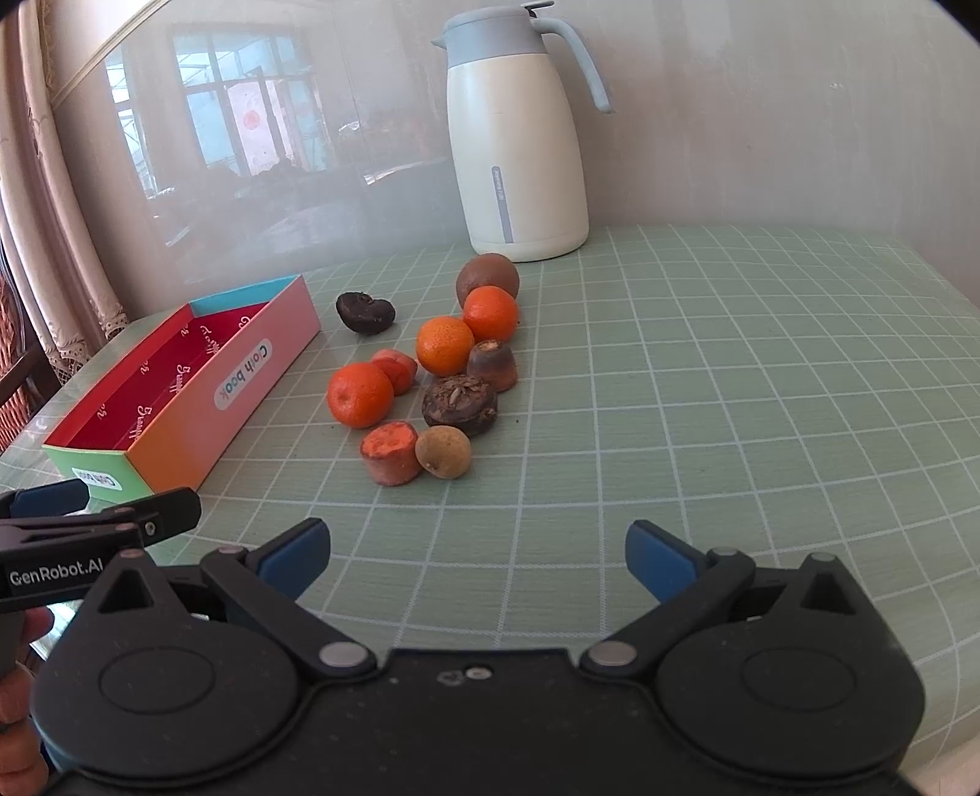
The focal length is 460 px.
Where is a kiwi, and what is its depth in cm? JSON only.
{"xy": [487, 279], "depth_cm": 31.9}
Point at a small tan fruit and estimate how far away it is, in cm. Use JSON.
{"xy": [443, 452], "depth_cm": 21.0}
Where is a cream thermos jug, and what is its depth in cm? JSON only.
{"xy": [518, 147], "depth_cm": 35.7}
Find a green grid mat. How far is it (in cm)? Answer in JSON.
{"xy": [705, 398], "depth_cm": 23.1}
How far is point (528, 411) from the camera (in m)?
0.253
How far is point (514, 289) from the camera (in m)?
0.333
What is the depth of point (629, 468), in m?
0.205
